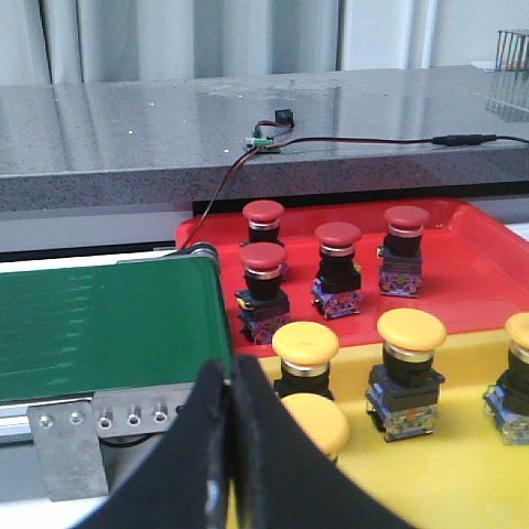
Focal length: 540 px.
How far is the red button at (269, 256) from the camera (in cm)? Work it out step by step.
Physical size ≈ 3.6 cm
Endpoints: (238, 256), (287, 256)
Size in the image = 287 - 238 = 49 px
Distance = focal length * physical size / size in the image = 540 * 3.6 / 49 = 39.7 cm
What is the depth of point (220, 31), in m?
1.17
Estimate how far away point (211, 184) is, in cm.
56.4
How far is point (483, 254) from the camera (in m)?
0.55
